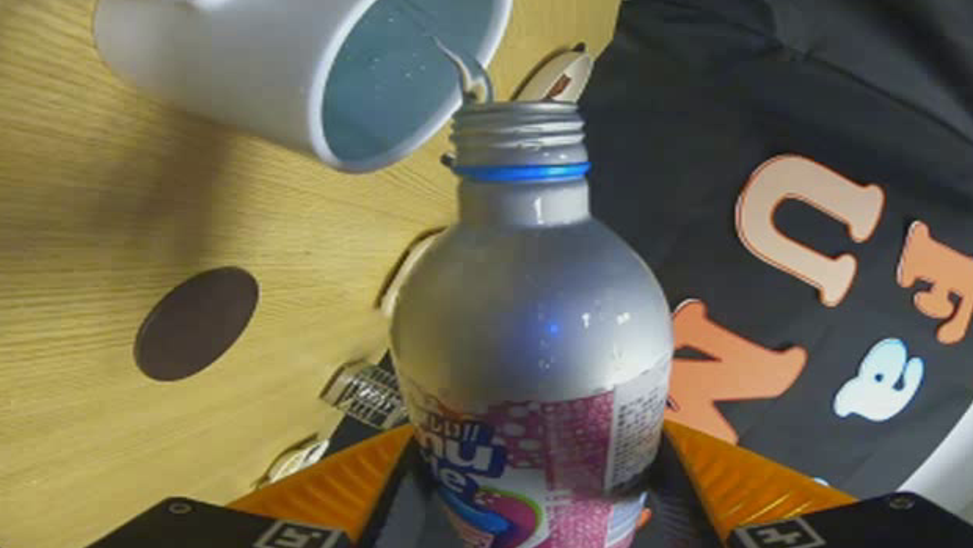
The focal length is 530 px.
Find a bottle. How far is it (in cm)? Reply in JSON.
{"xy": [532, 352], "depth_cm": 9.1}
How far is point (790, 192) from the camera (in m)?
0.898
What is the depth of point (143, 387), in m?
0.266
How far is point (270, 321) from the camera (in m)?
0.425
